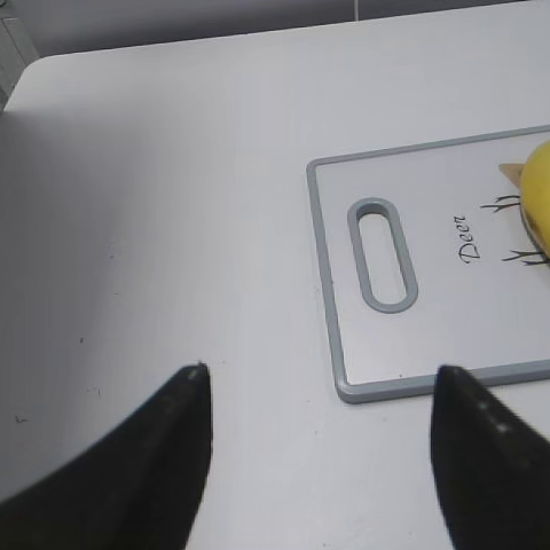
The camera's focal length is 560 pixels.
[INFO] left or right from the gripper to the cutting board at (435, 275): Right.
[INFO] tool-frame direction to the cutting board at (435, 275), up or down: Down.
